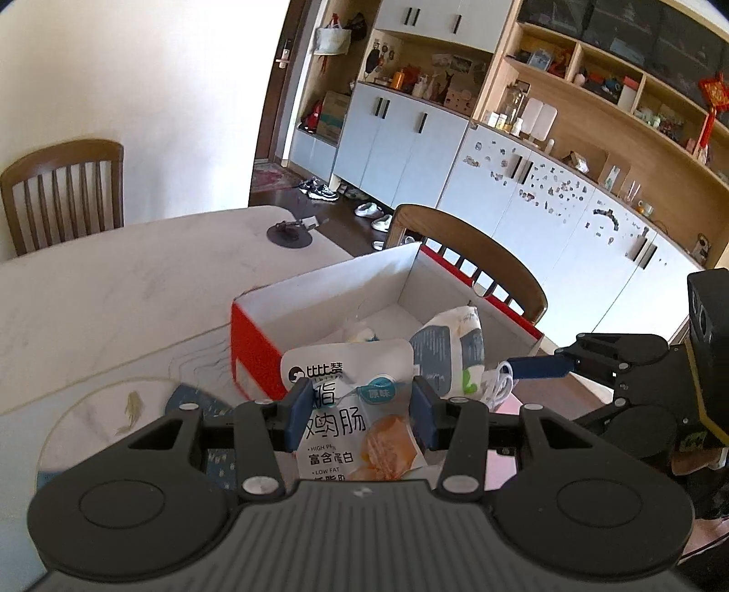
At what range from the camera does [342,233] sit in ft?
7.57

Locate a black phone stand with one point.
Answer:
(291, 230)

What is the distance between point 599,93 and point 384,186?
5.375ft

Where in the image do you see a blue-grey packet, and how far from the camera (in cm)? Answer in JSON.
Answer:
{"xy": [449, 351], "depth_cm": 35.6}

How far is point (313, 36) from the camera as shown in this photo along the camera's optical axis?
7.405ft

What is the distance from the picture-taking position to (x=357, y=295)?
424mm

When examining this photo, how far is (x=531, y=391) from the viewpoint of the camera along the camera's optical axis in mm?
1585

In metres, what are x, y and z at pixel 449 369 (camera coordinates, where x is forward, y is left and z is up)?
(0.339, -0.091, -0.068)

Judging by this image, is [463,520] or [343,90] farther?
[343,90]

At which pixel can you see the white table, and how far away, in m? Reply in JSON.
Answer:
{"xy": [114, 283], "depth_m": 0.385}

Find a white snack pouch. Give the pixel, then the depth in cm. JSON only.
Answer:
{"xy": [360, 410], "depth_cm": 15.2}

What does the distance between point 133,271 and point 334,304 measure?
305mm

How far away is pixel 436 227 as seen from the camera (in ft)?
2.72

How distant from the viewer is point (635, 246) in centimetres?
131.8

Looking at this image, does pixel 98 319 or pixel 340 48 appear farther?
pixel 340 48

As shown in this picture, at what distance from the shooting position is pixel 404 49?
2162 millimetres

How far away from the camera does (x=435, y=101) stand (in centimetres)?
209.9

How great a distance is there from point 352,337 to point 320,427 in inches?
9.16

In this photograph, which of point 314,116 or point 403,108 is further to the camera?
point 314,116

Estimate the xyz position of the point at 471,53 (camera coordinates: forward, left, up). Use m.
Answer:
(1.744, -0.740, 1.677)

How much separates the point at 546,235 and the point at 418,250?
156.6 centimetres
